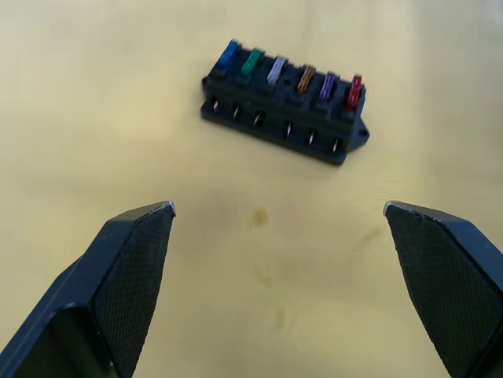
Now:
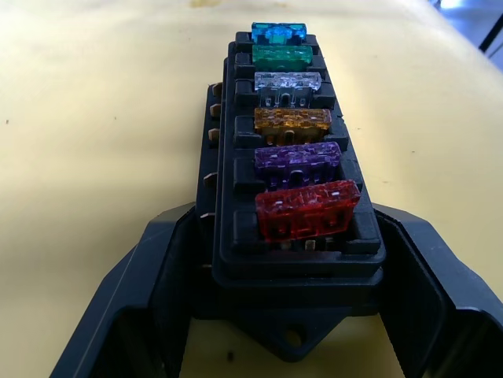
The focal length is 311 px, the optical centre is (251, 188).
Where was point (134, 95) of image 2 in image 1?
[274, 21]
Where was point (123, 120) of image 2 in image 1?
[269, 33]
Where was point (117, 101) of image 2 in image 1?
[266, 23]
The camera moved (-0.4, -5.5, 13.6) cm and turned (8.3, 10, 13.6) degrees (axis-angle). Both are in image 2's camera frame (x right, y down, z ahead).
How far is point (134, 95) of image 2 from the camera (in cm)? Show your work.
Same point in image 1: (274, 21)
Lens distortion: small
With the camera's turn undone = (274, 21) rotated by (-8.3, -10, -13.6) degrees = (187, 79)
Disparity in x = 187 - 134 = 53 px
Pixels from centre = 187 - 251 = -64 px
Depth = (focal length · move right - pixels from centre · move ahead) / disparity = (311 · (-0.4) - (-64) · 13.6) / 53 = (-124.4 - (-870.4)) / 53 = 746 / 53 = 14.1 cm
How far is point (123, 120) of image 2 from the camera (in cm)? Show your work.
Same point in image 1: (269, 33)
Lens distortion: small
With the camera's turn undone = (269, 33) rotated by (-8.3, -10, -13.6) degrees = (185, 90)
Disparity in x = 185 - 123 = 62 px
Pixels from centre = 185 - 251 = -66 px
Depth = (focal length · move right - pixels from centre · move ahead) / disparity = (311 · (-0.4) - (-66) · 13.6) / 62 = (-124.4 - (-897.6)) / 62 = 773.2 / 62 = 12.5 cm
